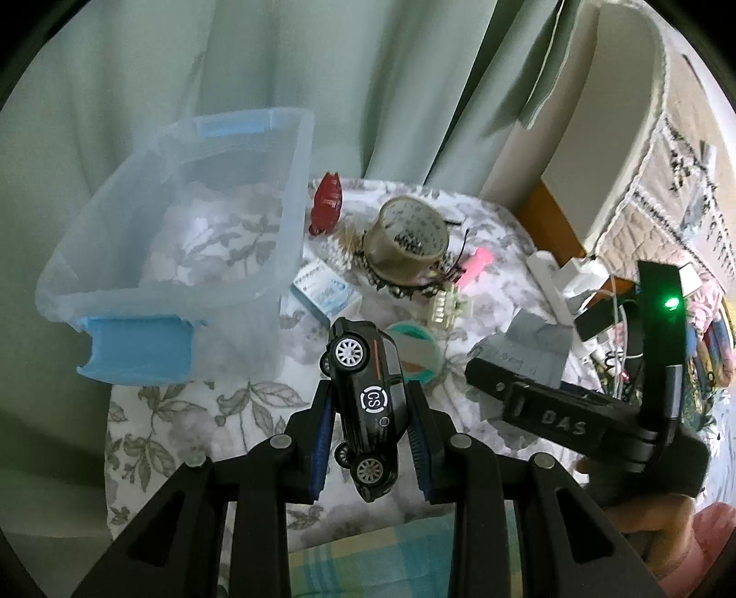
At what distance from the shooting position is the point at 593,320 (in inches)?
11.75

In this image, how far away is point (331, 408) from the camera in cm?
10.3

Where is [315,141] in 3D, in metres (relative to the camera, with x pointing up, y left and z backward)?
(0.272, 0.083, -0.374)

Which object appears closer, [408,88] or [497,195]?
[408,88]

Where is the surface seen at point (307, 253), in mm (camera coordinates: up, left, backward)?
(80, 79, -355)

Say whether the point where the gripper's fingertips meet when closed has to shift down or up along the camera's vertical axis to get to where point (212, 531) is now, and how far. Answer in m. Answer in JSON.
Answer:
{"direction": "down", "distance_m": 0.022}

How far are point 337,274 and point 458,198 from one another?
336 mm

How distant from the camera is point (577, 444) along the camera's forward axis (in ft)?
0.314

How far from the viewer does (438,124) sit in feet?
1.148

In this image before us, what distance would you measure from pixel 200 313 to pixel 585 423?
0.605 feet

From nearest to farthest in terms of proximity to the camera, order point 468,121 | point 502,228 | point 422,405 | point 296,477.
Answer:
1. point 296,477
2. point 422,405
3. point 468,121
4. point 502,228

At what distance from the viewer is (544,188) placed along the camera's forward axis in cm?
41.6

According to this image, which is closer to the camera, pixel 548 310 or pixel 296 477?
pixel 296 477

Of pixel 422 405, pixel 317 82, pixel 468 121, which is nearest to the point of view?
pixel 422 405

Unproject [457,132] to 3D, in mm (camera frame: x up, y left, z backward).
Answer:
(297, -144, -370)

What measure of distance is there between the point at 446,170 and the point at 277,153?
11.61 inches

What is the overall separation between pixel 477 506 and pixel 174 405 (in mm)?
282

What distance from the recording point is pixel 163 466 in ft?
0.608

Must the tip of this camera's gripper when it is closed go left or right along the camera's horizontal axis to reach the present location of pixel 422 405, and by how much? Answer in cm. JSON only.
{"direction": "right", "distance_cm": 2.0}

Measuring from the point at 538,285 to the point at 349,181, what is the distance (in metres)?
0.364

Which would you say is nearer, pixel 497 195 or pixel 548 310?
pixel 548 310

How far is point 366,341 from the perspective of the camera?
0.343 ft

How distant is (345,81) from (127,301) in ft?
1.267

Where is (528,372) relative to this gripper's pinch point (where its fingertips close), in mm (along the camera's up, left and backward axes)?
(-5, -110, -37)

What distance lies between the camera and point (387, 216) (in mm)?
326

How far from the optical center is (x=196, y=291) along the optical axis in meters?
0.111

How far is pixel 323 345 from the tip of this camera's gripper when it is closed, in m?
0.166
